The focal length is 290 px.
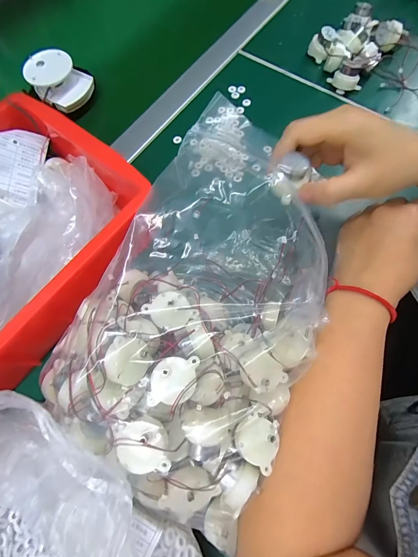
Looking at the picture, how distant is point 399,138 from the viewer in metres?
0.221

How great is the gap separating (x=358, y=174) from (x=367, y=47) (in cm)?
27.3

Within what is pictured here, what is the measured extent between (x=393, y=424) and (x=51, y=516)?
0.290 m

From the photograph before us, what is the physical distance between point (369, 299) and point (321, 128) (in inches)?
5.79

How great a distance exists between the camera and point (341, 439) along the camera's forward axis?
215 mm

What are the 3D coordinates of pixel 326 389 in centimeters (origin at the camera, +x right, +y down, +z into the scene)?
(9.4, 8.9, 23.0)

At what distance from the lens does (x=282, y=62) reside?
0.407m

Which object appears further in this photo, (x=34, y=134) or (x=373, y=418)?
(x=34, y=134)

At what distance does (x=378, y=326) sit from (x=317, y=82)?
34.4 centimetres

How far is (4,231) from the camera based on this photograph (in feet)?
0.930

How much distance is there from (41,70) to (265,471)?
0.516 metres

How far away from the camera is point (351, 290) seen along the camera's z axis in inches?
10.15

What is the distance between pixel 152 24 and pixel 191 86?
0.604 meters

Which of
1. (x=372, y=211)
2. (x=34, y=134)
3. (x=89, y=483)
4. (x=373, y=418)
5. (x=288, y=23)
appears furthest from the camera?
(x=288, y=23)

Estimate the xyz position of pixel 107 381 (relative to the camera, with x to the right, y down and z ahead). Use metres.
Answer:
(-0.069, 0.071, 0.197)

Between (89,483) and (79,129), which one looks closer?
(89,483)

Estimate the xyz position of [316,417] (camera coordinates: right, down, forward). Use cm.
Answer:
(8.4, 10.8, 22.4)

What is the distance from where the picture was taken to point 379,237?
268 millimetres

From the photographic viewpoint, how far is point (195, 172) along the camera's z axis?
14.21 inches

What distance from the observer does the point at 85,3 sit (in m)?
0.698

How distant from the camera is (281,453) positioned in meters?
0.215

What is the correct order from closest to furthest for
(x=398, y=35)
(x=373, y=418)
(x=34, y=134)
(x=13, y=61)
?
(x=373, y=418) < (x=34, y=134) < (x=398, y=35) < (x=13, y=61)
